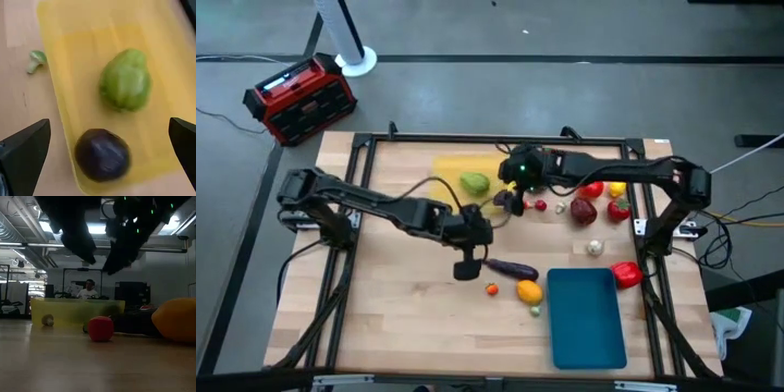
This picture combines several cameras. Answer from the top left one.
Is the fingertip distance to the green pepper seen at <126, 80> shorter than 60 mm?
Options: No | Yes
No
